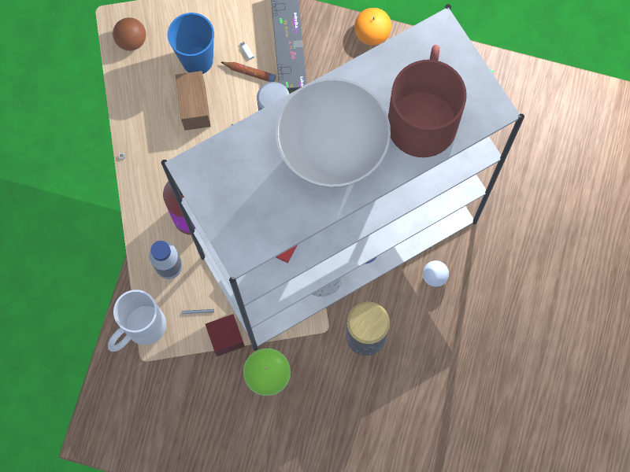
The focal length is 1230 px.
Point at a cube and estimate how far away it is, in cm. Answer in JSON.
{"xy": [224, 335], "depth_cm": 195.4}
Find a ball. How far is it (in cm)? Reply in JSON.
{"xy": [129, 34], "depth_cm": 208.0}
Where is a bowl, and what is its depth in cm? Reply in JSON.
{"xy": [332, 132], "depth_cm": 155.0}
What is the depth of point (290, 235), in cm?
152.1
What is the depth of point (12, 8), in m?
2.976
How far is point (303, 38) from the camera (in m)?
2.137
